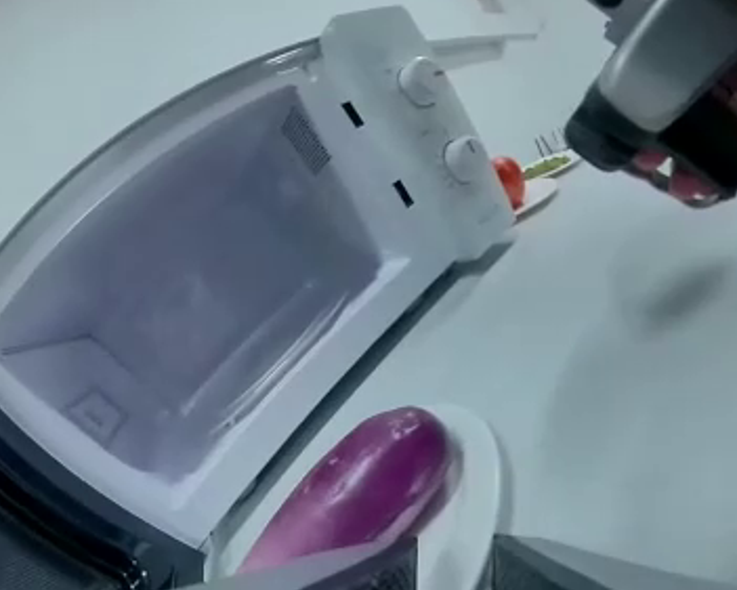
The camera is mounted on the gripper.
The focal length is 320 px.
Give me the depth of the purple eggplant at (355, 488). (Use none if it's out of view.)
12.3 cm
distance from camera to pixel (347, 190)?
30.1 cm
